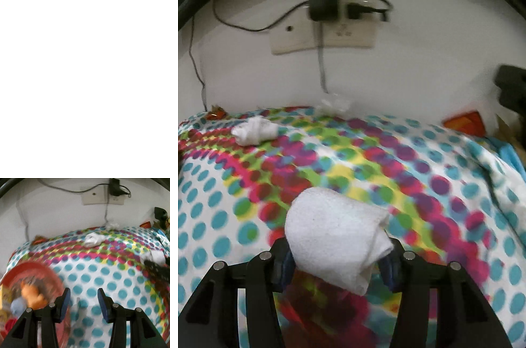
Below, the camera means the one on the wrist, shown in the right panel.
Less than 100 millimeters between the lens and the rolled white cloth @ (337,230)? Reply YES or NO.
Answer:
YES
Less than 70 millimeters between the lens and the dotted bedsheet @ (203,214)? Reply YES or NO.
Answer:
NO
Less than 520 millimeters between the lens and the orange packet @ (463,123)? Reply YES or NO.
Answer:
YES
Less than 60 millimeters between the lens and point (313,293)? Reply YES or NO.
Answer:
NO
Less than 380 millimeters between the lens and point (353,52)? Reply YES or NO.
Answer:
YES
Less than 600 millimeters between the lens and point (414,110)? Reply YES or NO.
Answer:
YES
